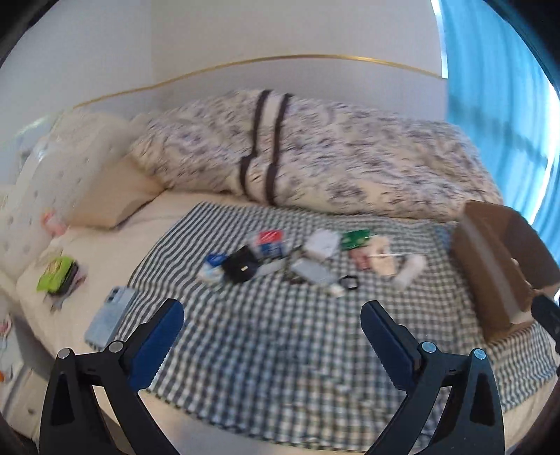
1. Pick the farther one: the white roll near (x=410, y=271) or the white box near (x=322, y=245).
white box
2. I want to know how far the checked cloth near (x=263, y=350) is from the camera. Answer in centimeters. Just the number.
30.3
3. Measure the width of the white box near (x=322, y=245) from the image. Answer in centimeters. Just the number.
7.2
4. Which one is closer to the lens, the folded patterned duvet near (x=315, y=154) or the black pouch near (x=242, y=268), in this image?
black pouch
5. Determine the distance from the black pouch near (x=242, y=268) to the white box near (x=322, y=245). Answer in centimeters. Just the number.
17.7
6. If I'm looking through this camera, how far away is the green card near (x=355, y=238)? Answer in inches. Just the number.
18.6
